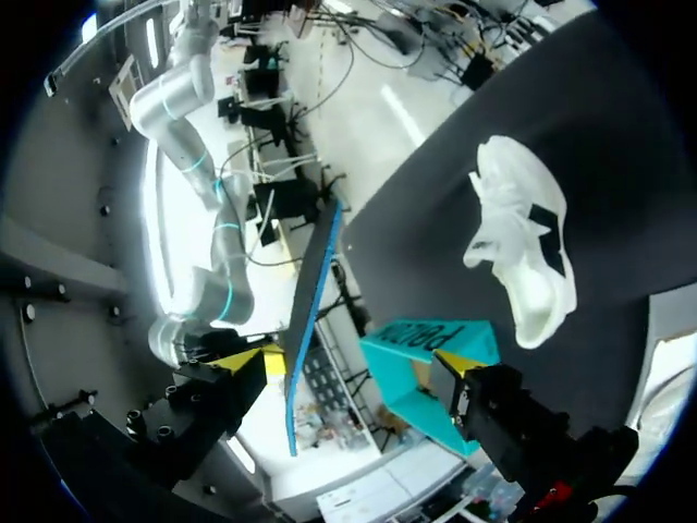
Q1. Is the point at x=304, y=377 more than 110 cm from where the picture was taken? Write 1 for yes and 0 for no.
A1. 1

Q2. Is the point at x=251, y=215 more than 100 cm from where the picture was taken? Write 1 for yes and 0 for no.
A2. 1

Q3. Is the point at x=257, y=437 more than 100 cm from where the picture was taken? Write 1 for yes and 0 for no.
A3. 1

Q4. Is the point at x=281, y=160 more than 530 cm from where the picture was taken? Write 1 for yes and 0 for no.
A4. 0

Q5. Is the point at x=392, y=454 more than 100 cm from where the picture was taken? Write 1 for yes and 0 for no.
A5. 1

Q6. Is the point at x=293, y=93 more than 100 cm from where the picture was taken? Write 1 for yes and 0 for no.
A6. 1

